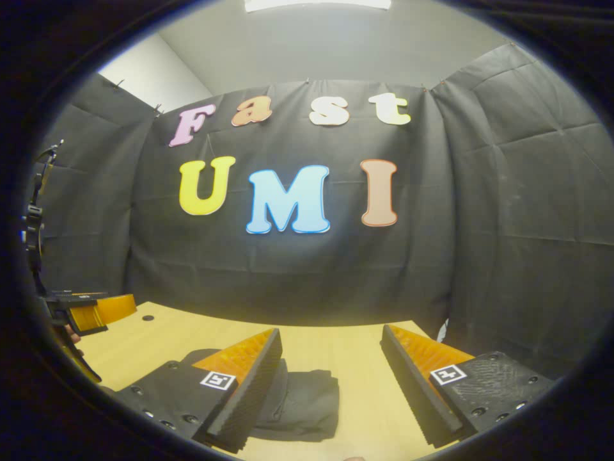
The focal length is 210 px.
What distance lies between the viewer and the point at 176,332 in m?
0.499

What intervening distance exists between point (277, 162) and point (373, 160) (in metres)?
0.409

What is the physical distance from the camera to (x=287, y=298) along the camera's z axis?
0.775 metres

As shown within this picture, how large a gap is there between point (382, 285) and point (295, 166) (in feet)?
2.152

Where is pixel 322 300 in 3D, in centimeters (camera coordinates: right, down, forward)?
(5.8, 31.4, 76.3)

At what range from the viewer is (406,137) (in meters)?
0.779

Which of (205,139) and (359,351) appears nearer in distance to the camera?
(359,351)

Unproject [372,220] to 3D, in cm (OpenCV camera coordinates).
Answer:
(25.3, -4.5, 76.0)

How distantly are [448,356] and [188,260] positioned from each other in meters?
0.998

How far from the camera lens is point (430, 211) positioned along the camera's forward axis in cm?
71.7

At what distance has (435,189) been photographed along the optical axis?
709 millimetres

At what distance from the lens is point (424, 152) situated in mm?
734

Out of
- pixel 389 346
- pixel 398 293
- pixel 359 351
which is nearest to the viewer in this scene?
pixel 389 346

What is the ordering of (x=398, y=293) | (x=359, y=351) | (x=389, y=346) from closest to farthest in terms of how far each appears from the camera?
(x=389, y=346) → (x=359, y=351) → (x=398, y=293)

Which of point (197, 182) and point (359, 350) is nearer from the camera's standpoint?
point (359, 350)

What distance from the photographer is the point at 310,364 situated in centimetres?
39.5

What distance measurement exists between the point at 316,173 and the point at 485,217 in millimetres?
681

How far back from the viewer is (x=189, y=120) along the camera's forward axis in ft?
3.005

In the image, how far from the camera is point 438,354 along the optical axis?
0.075 meters

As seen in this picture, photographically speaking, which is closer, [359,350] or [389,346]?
[389,346]

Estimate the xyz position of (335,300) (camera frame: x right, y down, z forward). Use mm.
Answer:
(108, 315, 760)

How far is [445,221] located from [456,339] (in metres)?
0.569

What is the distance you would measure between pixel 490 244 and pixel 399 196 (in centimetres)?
42.3
